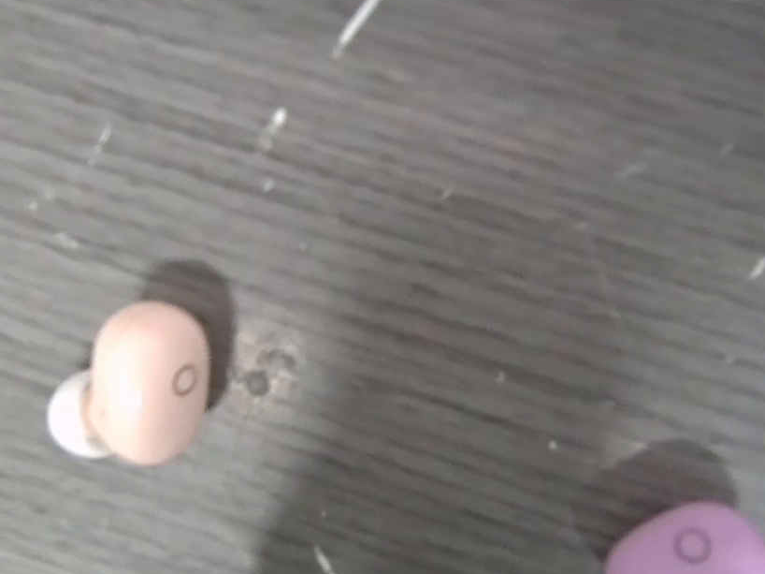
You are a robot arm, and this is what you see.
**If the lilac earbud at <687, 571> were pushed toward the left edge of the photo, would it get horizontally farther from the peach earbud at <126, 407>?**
no

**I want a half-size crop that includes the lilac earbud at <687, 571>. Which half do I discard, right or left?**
left

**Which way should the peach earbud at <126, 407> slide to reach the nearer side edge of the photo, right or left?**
left

